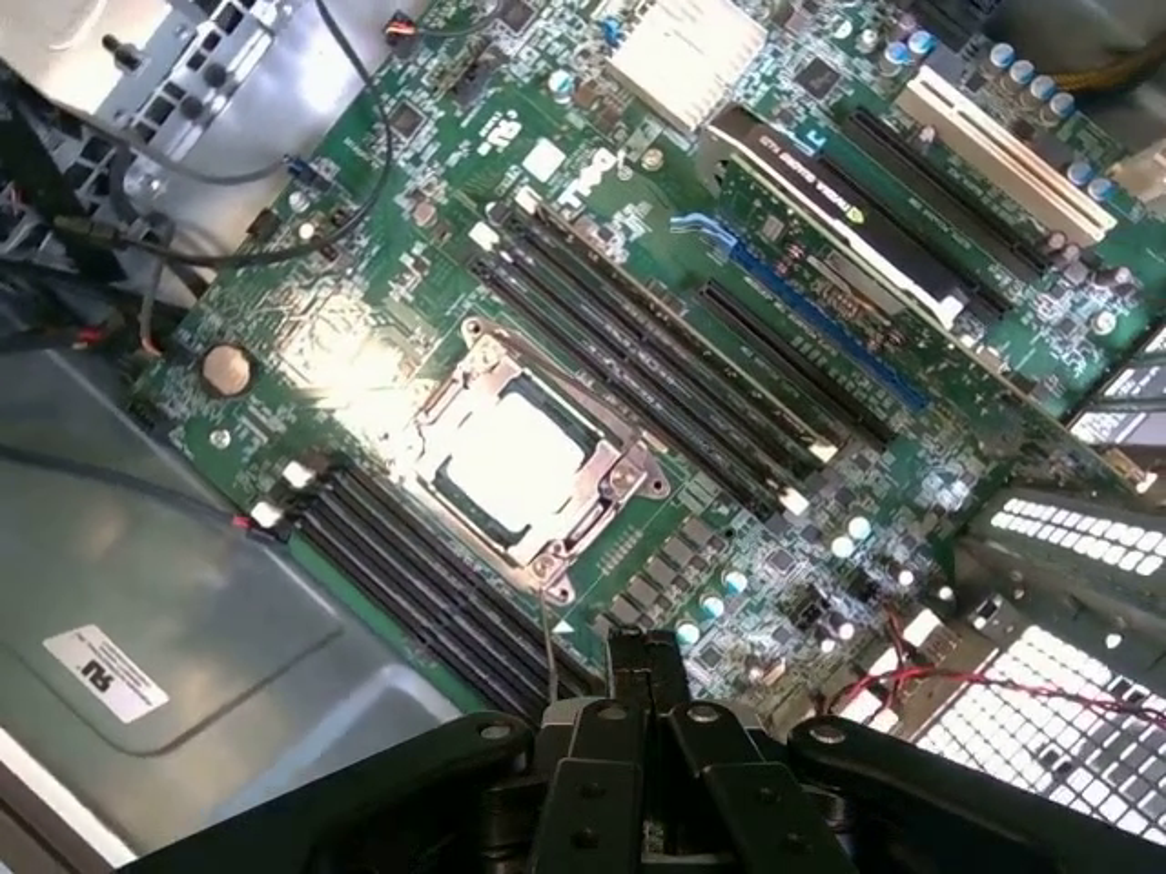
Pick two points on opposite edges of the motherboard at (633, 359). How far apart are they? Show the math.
Actual span ≈ 36.8 cm
Opposite edges: (163, 359), (1121, 359)
Span in the image = 1121 - 163 = 958 px
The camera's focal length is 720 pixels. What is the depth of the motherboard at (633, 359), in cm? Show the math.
Distance from the camera = focal length × actual span / span in the image = 720 × 36.8 / 958 = 27.7 cm
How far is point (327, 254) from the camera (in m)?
0.28
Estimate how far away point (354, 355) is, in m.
0.29
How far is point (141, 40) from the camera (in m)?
0.20
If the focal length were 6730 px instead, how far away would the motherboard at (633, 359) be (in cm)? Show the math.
Distance from the camera = focal length × actual span / span in the image = 6730 × 36.8 / 958 = 258.5 cm
